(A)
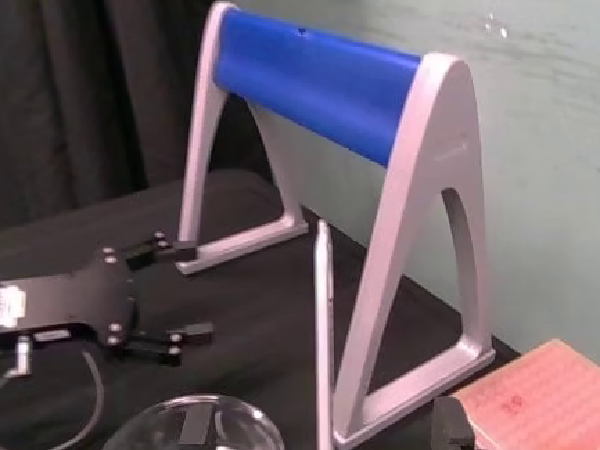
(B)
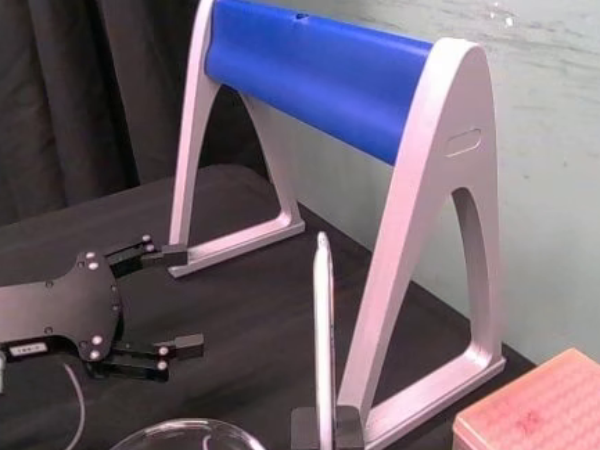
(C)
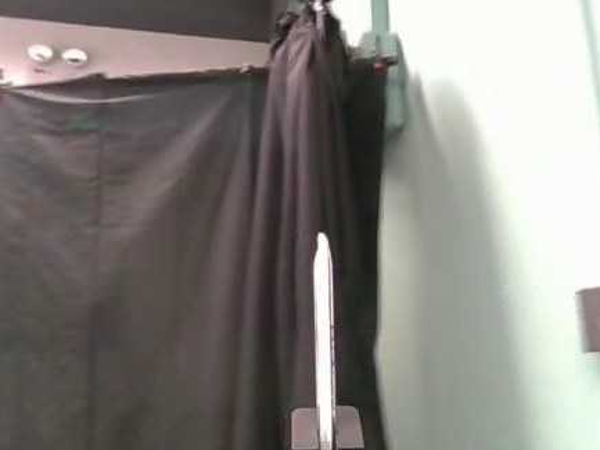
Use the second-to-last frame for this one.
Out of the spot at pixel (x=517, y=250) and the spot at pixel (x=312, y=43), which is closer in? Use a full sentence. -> Checking the spot at pixel (x=517, y=250) against the spot at pixel (x=312, y=43), the one with less depth is the spot at pixel (x=312, y=43).
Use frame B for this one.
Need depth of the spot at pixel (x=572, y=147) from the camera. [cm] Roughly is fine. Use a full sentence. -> The distance from the camera to the spot at pixel (x=572, y=147) is 65 cm.
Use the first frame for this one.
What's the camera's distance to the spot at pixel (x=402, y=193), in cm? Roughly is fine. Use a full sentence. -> Seen from the camera, the spot at pixel (x=402, y=193) lies at a depth of 33 cm.
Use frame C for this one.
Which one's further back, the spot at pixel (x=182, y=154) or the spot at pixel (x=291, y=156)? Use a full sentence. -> Comparing the spot at pixel (x=291, y=156) and the spot at pixel (x=182, y=154), the more distant object is the spot at pixel (x=182, y=154).
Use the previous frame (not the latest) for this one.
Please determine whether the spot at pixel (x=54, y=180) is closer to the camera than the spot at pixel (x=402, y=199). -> No.
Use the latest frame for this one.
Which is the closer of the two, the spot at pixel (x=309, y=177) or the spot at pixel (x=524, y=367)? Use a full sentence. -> Out of the spot at pixel (x=309, y=177) and the spot at pixel (x=524, y=367), closest to the camera is the spot at pixel (x=524, y=367).
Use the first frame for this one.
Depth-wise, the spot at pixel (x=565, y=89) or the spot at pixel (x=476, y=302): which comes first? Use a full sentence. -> Of the spot at pixel (x=476, y=302) and the spot at pixel (x=565, y=89), the one nearer the lens is the spot at pixel (x=476, y=302).
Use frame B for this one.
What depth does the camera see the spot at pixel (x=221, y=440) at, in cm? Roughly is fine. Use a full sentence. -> From where the picture was taken, the spot at pixel (x=221, y=440) is about 27 cm away.
